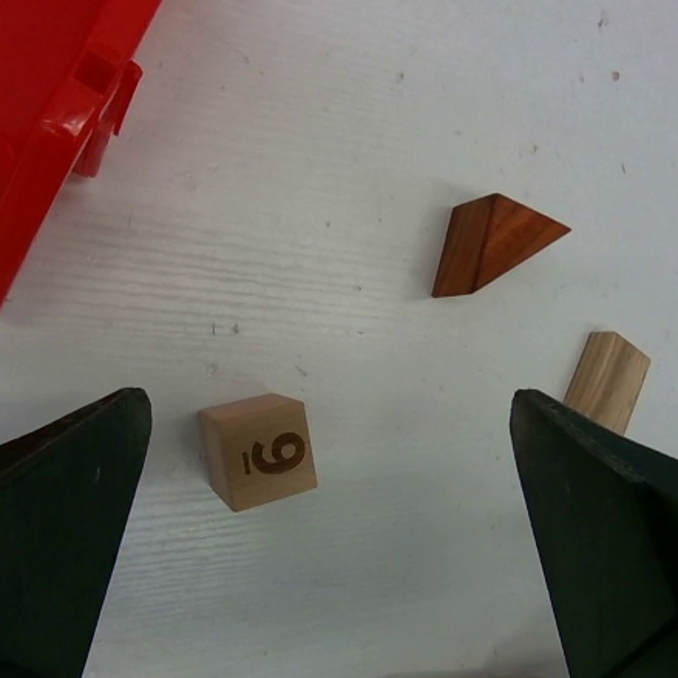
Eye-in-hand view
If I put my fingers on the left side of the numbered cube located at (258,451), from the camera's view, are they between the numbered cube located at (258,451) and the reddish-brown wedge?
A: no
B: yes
A
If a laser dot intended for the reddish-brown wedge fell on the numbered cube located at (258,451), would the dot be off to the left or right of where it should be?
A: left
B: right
A
